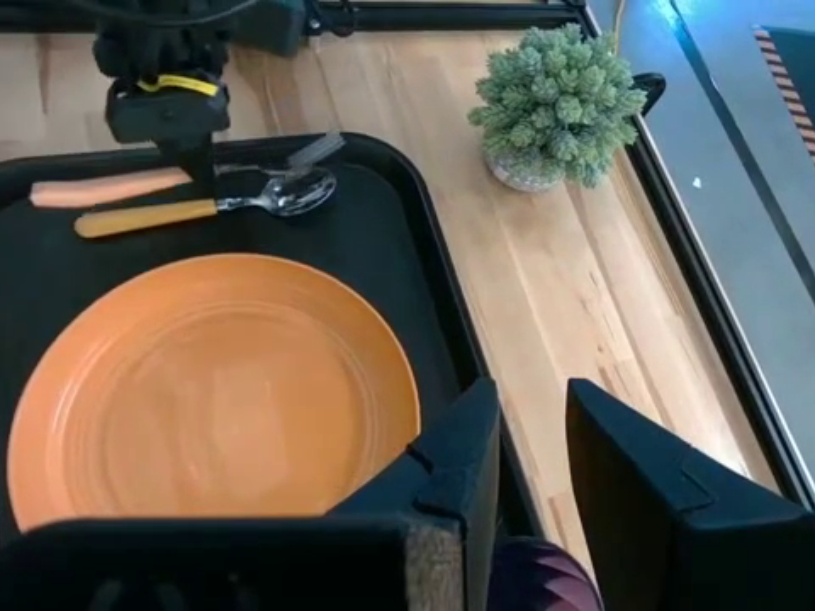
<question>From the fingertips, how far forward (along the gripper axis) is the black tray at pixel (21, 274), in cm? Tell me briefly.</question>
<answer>That'd be 27.8 cm.</answer>
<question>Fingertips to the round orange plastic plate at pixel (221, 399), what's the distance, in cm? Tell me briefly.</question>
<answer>Roughly 35.5 cm.</answer>
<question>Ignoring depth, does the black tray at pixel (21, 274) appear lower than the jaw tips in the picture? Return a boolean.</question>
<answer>False.</answer>
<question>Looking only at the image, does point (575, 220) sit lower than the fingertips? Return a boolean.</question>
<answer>False.</answer>
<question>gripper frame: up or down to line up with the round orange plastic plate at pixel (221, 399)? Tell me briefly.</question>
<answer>Move down.</answer>
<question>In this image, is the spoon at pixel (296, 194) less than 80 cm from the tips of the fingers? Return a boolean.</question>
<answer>True</answer>
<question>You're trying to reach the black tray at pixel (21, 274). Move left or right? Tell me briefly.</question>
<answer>For the black tray at pixel (21, 274), it's left.</answer>
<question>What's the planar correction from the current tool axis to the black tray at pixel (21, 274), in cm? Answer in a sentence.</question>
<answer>Move the gripper 34.5 cm to the left and 6.0 cm down.</answer>
